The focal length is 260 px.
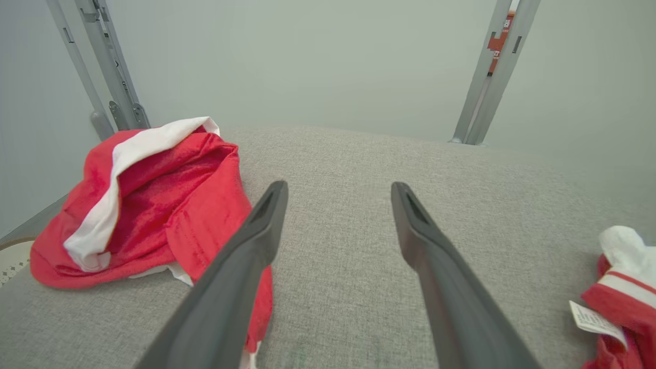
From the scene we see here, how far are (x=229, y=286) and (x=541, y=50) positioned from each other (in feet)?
2.448

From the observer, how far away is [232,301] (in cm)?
6.4

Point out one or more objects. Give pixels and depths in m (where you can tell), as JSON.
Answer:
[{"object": "banded garment", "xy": [162, 206], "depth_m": 0.212}, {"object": "striped garment", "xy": [633, 290]}]

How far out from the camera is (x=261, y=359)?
15.9cm

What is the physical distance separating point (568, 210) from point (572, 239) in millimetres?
49

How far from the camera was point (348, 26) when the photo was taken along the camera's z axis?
588 millimetres

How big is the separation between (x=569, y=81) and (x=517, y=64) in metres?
0.125

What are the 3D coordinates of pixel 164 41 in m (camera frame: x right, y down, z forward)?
(-0.451, -0.395, 0.691)

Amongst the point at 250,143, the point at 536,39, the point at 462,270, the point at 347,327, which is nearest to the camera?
the point at 462,270

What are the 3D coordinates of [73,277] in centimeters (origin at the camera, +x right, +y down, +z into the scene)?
(-19.2, 7.0, 18.9)

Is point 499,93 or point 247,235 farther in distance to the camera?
point 499,93

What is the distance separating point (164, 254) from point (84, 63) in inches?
31.72

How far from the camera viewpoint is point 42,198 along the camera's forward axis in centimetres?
61.8

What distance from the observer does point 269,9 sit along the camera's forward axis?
59.8cm

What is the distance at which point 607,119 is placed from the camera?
57.8cm

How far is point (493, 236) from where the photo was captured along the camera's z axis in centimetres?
23.1

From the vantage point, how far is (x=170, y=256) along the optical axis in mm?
188

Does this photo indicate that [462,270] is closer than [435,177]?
Yes
